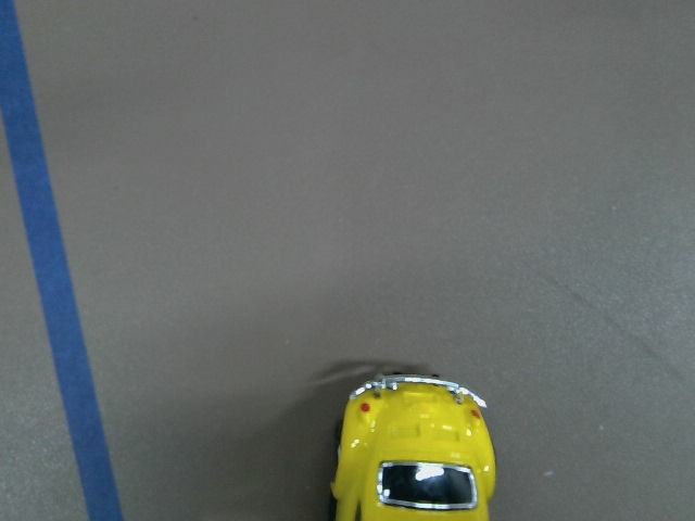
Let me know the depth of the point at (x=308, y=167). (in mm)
156 mm

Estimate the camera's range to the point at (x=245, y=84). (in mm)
153 mm

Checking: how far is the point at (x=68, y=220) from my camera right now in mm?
152 mm

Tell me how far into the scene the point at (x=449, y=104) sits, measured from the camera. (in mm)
158 mm

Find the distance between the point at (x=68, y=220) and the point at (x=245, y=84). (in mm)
68 mm

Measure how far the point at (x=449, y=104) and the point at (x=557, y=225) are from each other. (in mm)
52 mm

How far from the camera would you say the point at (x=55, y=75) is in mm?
149 mm

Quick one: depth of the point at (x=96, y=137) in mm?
151 mm

